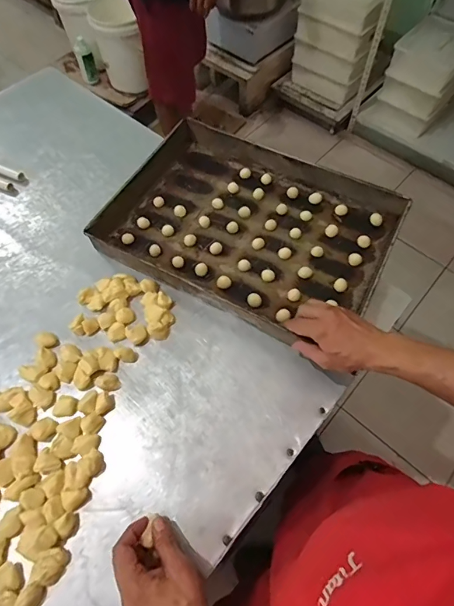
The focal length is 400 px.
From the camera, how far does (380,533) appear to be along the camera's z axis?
334mm

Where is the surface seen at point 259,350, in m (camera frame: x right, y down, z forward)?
(0.054, 0.078, 0.681)

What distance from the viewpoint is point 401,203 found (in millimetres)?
757

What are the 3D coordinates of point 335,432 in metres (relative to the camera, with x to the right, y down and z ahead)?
(0.381, 0.452, 1.443)

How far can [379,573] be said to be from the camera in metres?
0.295

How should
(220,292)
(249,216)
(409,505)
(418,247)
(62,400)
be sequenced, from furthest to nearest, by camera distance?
(418,247)
(249,216)
(220,292)
(62,400)
(409,505)

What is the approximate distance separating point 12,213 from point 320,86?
1.705 m

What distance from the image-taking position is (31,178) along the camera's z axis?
2.833 feet

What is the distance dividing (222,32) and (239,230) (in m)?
1.622

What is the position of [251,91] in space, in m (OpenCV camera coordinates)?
(0.131, -1.122, 2.065)

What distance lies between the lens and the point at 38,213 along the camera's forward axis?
32.55 inches

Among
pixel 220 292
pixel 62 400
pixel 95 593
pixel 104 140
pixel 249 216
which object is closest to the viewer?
pixel 95 593

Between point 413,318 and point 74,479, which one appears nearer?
point 74,479

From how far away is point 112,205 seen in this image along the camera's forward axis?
2.609 ft

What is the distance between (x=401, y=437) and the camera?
1525 mm

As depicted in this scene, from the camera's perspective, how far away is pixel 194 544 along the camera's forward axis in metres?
0.556

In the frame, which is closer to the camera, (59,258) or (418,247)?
(59,258)

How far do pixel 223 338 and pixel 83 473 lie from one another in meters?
0.285

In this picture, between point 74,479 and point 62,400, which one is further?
point 62,400

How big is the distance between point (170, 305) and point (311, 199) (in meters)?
0.362

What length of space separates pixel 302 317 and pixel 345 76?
1.705 meters

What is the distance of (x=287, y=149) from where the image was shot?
2183 mm

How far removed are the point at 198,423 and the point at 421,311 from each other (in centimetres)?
136.3
